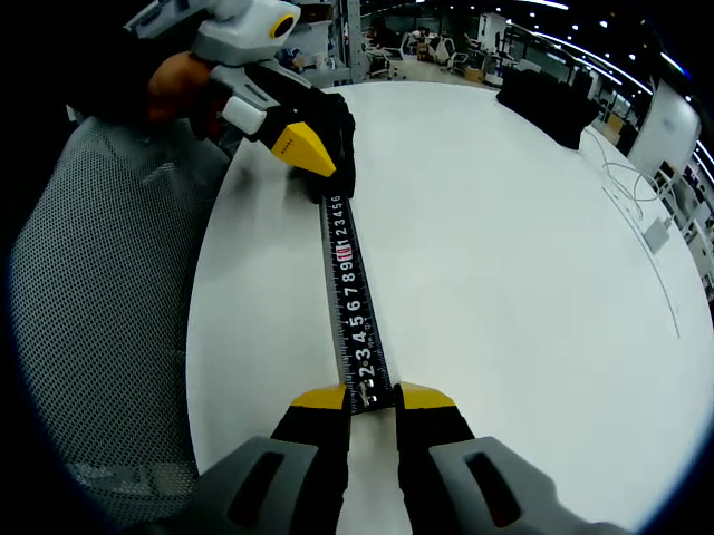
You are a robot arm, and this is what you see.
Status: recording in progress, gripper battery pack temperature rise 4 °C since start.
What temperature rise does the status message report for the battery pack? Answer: The status message reports a rise of 4 °C.
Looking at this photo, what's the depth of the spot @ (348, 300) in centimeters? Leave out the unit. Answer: 14.3
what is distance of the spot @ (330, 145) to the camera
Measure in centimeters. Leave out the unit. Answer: 16.3
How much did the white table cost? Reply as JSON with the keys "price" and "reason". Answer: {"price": null, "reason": "The photo doesn't show what the table cost."}
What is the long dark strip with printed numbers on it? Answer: A measuring tape
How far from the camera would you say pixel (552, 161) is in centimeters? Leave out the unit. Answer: 25.2
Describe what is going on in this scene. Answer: Two grippers with yellow parts are at either end of a dark numbered strip stretched over a white table. A grey mesh surface is beside the table on the left. Behind it is a large indoor space with chairs, clutter and bright ceiling lights.
